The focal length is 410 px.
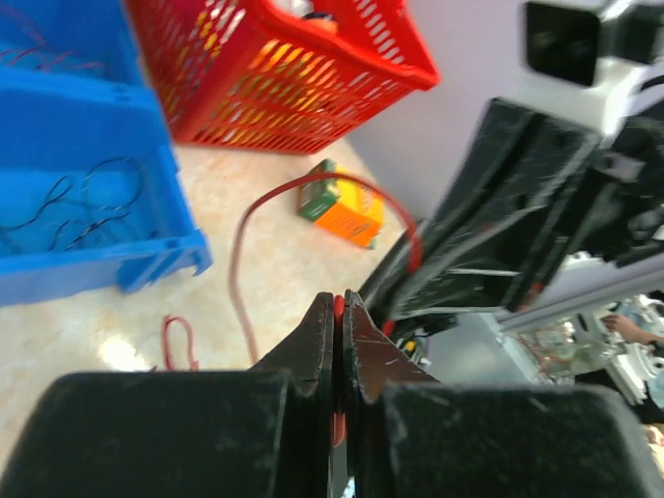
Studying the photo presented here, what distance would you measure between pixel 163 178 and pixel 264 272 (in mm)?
168

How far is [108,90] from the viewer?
34.3 cm

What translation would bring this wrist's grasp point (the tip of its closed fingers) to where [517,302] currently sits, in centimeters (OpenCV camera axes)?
(9.7, 0.9, 7.0)

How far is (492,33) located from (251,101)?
43.8 centimetres

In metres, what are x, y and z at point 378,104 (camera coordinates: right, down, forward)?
(0.058, -0.206, 0.573)

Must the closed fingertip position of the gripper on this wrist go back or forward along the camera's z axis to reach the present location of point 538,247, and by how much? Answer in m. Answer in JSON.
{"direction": "forward", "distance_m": 0.057}

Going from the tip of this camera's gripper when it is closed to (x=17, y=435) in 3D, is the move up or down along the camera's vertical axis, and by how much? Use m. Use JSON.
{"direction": "down", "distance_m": 0.120}

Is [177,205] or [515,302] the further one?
[177,205]

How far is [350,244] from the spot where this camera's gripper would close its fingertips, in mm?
519

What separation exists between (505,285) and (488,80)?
58.8 centimetres

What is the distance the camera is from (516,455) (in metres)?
0.03

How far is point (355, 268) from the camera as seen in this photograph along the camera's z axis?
2.132 feet

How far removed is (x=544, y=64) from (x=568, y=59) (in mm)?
12

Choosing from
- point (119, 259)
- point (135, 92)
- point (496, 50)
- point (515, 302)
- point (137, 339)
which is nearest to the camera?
point (515, 302)

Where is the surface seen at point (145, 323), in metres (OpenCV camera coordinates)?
(-0.189, 0.072, 0.397)

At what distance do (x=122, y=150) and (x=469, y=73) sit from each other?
0.57 m

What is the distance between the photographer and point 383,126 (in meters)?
0.81

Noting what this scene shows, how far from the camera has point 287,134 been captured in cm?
57.6

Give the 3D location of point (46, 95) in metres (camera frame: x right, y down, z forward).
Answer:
(-0.225, -0.119, 0.309)

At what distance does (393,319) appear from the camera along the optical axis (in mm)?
184

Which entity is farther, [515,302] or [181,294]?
[181,294]

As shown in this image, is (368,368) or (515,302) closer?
(368,368)

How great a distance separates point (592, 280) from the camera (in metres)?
0.76

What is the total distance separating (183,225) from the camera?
0.41 meters

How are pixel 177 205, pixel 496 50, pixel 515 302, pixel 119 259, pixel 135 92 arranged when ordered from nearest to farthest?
pixel 515 302
pixel 119 259
pixel 135 92
pixel 177 205
pixel 496 50

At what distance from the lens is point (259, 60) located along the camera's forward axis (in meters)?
0.40

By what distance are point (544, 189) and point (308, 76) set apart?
13.21 inches
